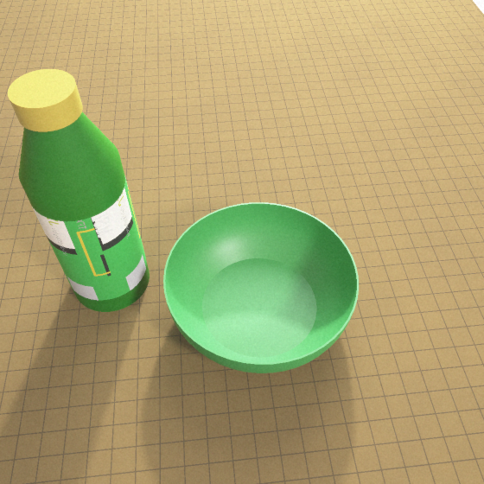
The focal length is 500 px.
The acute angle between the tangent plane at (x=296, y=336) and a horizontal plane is 0 deg.
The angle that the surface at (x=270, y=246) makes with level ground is 41 deg.
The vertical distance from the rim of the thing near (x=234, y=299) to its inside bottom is 3.6 cm.
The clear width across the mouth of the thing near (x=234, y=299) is 11.6 cm.
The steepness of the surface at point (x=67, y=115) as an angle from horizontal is 90 deg.
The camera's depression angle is 52 deg.
